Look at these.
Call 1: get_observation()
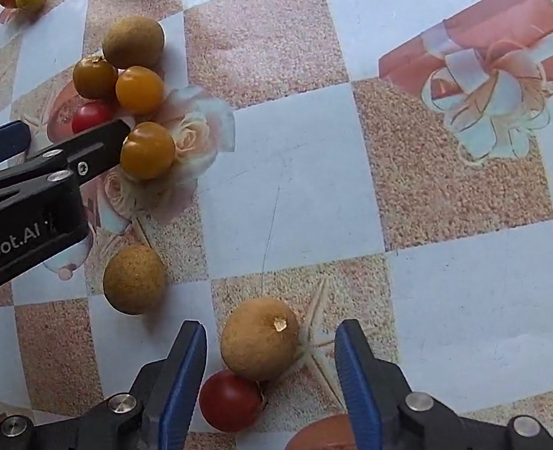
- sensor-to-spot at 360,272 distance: 12.6cm
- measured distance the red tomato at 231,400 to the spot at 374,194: 8.6cm
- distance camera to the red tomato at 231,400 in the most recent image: 11.5cm
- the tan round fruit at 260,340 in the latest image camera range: 11.2cm
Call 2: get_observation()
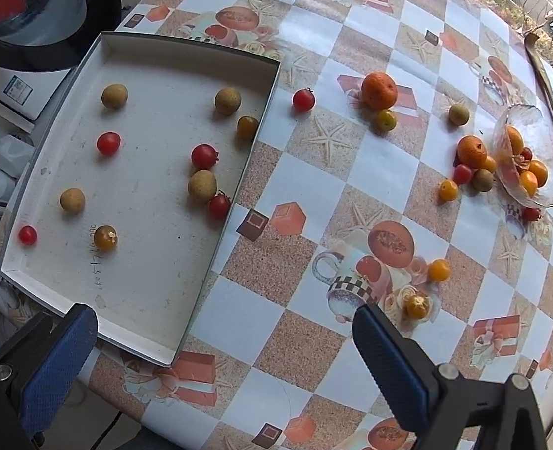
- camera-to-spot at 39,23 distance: 52.2cm
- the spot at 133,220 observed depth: 25.8cm
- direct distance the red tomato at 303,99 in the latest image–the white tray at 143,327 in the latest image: 26.3cm
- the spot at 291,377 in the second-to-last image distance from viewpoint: 12.9cm
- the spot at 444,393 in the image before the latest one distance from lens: 11.3cm
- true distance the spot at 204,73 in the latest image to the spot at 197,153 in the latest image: 10.1cm
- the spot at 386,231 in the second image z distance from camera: 28.0cm
